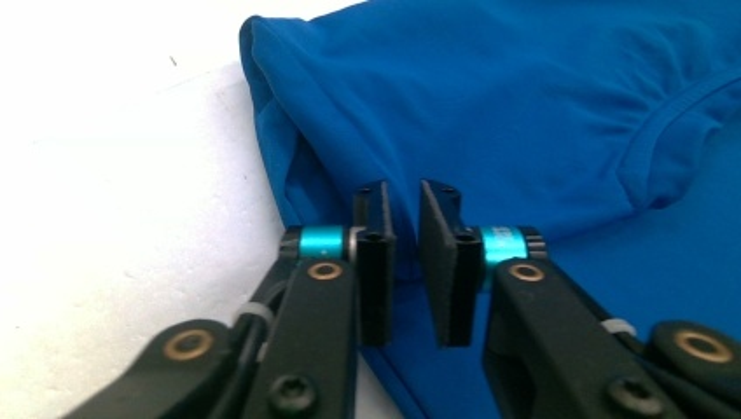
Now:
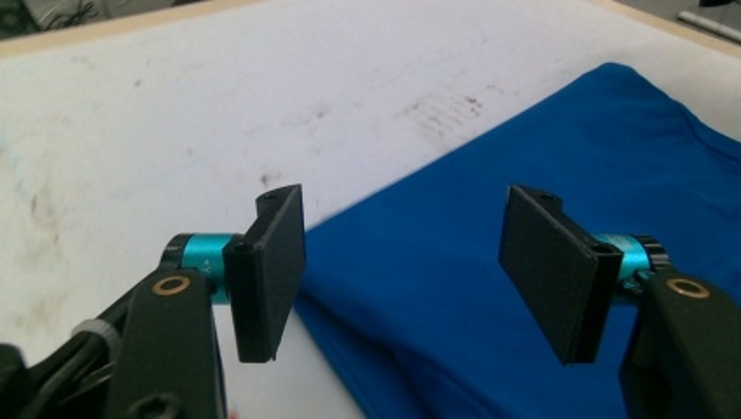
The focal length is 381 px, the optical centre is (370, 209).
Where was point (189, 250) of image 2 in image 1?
on the gripper
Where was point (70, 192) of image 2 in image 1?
out of view
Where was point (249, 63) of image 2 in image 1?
out of view
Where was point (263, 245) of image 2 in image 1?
on the gripper
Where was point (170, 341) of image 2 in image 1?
on the gripper
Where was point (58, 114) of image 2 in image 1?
out of view
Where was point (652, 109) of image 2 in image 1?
out of view
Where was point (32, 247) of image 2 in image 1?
out of view
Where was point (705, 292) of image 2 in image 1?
on the gripper
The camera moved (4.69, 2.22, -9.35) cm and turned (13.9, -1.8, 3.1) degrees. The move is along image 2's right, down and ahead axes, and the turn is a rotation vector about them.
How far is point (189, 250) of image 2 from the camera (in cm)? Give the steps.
Same point in image 1: it moves with the camera, so can't triangulate
Depth by eye ~ 8.3 cm
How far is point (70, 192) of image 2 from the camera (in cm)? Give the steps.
Same point in image 1: out of view, so can't triangulate
Depth by eye ~ 22.2 cm
